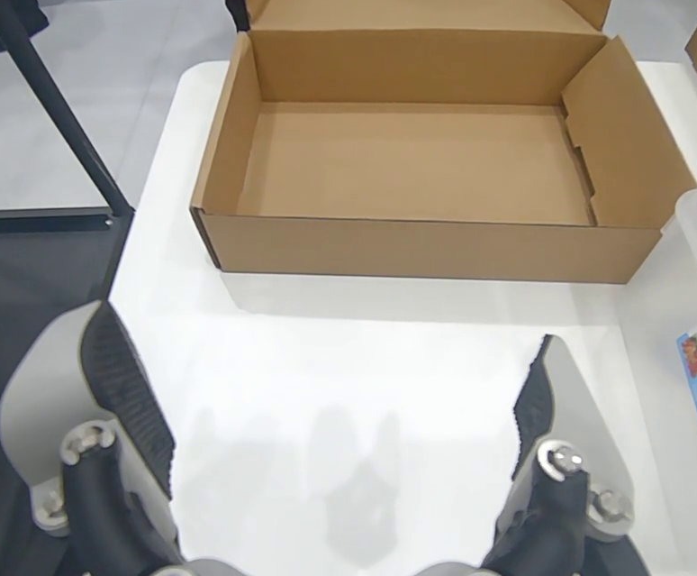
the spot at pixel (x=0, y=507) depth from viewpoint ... 38.2 cm
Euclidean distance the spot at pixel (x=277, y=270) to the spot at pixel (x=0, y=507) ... 39.0 cm
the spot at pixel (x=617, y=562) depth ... 7.7 cm
